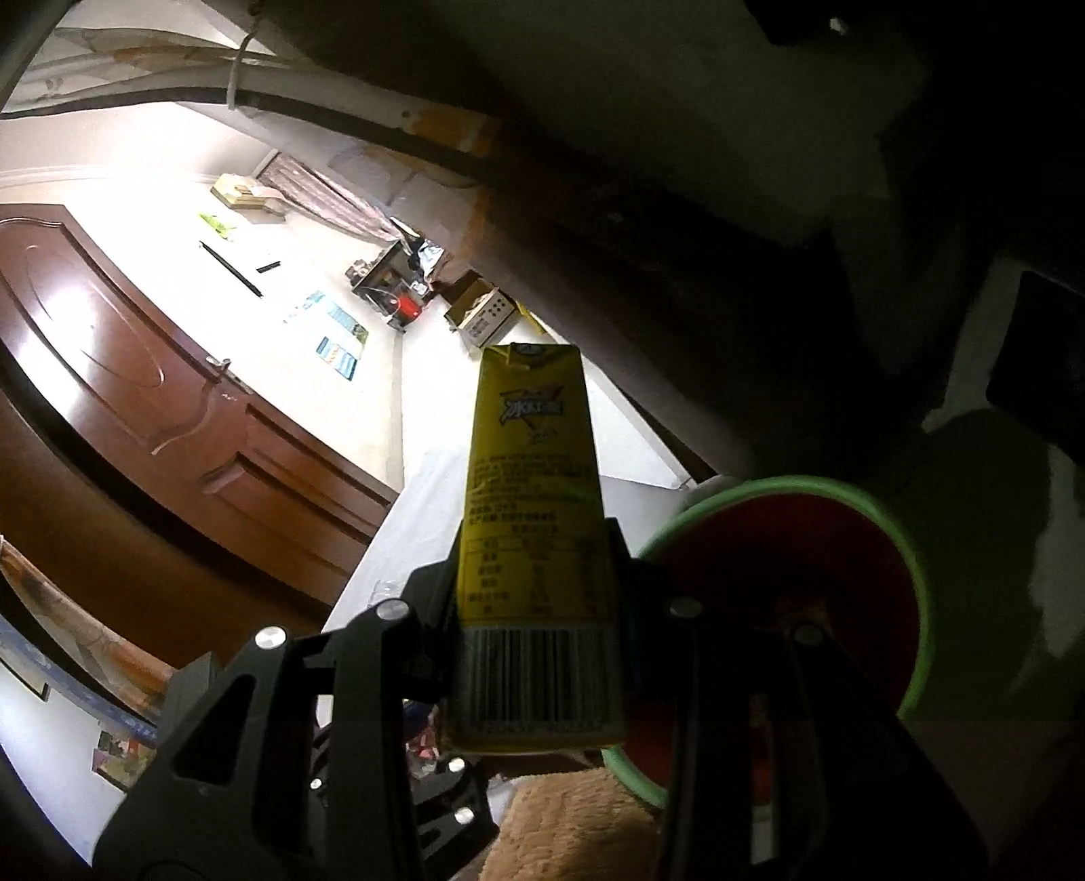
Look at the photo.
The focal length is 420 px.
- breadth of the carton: 36 mm.
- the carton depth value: 102 mm.
